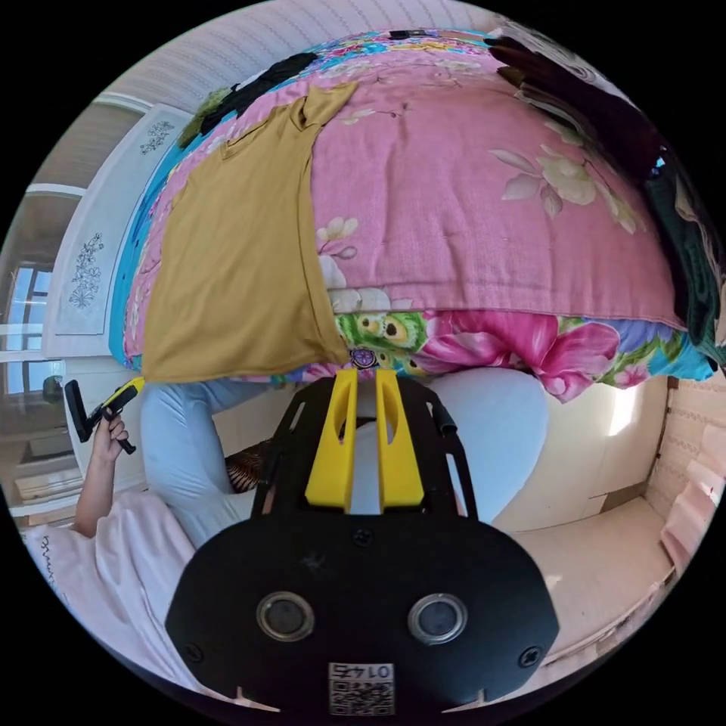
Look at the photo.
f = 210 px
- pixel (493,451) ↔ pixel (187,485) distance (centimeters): 40.3
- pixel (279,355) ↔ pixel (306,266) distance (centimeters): 10.0
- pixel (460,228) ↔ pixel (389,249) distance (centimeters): 6.1
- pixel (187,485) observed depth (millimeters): 233
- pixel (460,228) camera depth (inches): 5.3
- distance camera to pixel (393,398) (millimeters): 96
